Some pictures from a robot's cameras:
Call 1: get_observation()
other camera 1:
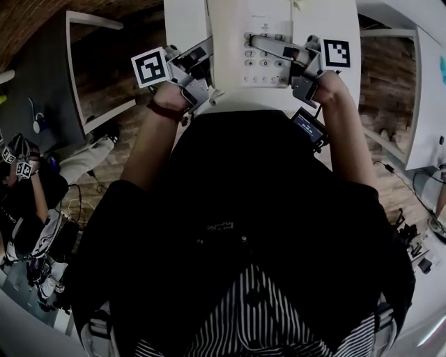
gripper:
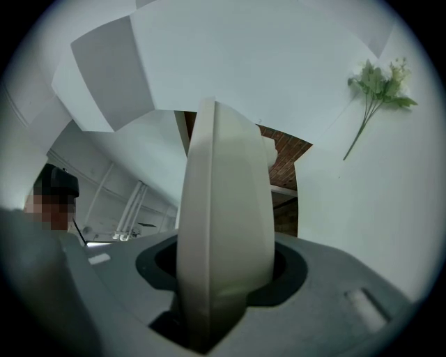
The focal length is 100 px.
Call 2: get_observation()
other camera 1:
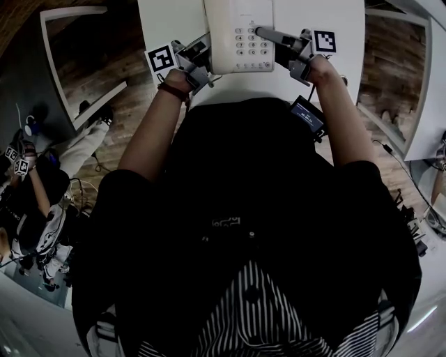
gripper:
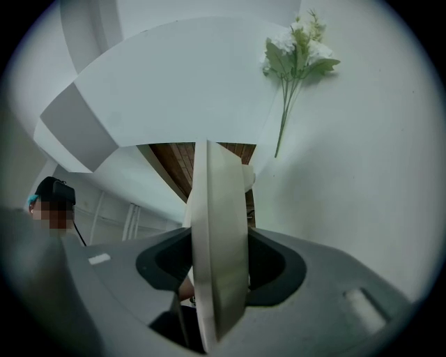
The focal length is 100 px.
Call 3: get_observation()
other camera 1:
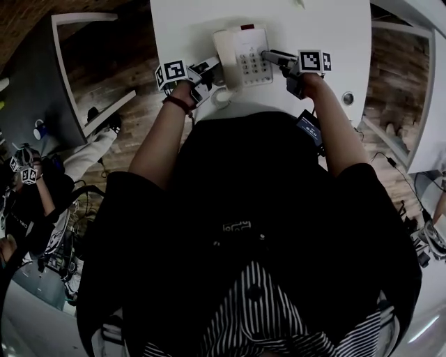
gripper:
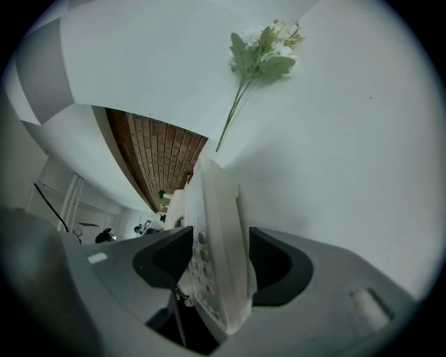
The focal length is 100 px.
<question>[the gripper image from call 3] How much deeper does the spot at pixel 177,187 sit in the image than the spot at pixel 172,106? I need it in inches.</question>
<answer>I'd say 41.3 in.</answer>
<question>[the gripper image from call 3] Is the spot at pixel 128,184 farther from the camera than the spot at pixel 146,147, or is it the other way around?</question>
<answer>The spot at pixel 128,184.</answer>
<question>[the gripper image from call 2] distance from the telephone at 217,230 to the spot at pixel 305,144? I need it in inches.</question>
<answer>roughly 8.8 in</answer>
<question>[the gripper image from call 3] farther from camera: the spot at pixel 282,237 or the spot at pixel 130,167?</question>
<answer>the spot at pixel 130,167</answer>
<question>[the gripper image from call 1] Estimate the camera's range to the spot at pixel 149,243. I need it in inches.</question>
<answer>Maybe 2.3 in.</answer>
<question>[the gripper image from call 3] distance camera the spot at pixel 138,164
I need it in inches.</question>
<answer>That's 34.5 in.</answer>
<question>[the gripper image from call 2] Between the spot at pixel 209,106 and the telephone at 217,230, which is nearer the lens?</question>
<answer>The closer one is the telephone at 217,230.</answer>
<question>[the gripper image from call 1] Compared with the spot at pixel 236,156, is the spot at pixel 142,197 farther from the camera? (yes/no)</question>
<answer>yes</answer>
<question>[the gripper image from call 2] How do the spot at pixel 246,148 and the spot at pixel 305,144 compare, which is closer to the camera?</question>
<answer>The spot at pixel 305,144.</answer>
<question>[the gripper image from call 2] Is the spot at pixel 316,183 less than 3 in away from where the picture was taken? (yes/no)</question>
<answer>no</answer>
